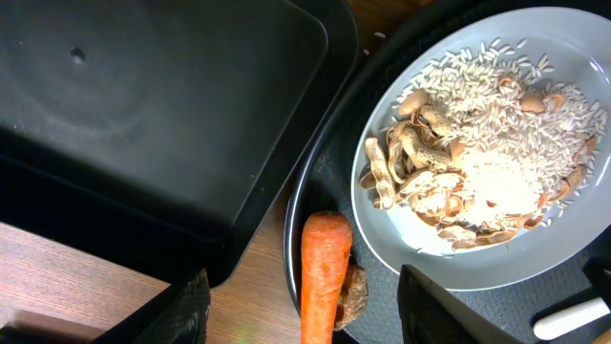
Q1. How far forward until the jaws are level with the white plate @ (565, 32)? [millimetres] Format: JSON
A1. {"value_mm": 115}

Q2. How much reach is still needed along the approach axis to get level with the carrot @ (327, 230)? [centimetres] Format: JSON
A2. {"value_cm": 8.8}

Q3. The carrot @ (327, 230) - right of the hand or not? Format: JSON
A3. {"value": true}

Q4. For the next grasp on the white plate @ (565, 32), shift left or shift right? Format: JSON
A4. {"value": "right"}

